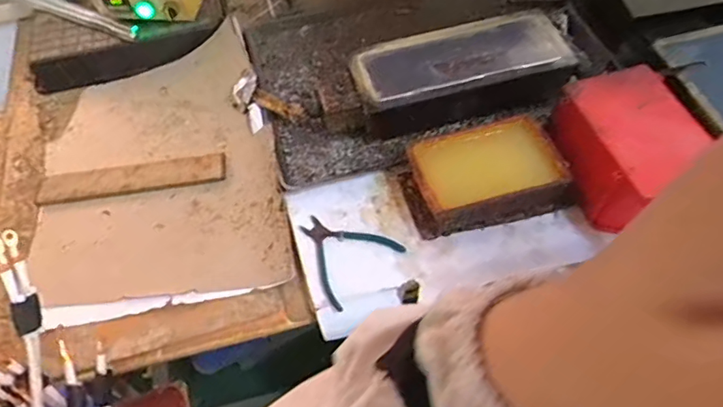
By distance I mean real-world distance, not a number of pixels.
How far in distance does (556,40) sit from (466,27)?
0.149m

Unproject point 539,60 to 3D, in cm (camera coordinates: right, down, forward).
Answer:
(28.0, -22.5, 81.0)

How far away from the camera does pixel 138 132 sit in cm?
90.8

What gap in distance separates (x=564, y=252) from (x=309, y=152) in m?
0.411

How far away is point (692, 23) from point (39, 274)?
114.3cm

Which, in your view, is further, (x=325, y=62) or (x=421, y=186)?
(x=325, y=62)

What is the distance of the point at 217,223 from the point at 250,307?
0.154 meters

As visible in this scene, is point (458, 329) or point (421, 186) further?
point (421, 186)

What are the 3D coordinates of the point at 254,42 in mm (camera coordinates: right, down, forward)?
(-203, -306, 974)

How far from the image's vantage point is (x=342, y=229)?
29.51 inches

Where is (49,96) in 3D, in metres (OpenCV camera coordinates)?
(-0.587, -0.201, 0.966)

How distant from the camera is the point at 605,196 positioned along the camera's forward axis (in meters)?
0.677

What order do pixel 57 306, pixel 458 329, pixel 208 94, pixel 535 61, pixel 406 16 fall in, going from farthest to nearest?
pixel 406 16
pixel 208 94
pixel 535 61
pixel 57 306
pixel 458 329

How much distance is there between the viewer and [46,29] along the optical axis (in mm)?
979

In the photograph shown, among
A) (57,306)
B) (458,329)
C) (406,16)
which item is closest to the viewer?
(458,329)

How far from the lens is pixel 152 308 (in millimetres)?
722

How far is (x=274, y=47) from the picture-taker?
97.6 centimetres

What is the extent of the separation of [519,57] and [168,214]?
605 mm

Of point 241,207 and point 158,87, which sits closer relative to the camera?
point 241,207

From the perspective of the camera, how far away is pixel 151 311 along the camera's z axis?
720mm

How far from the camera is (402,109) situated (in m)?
0.822

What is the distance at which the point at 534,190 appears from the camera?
2.294ft

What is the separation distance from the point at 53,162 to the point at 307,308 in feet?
1.720
